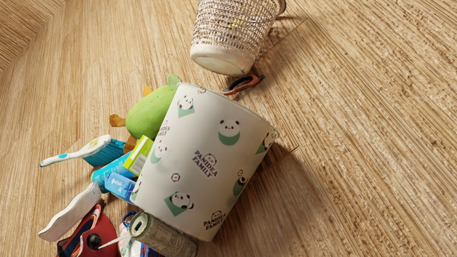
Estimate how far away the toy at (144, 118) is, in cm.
124.9
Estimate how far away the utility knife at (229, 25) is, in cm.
129.6
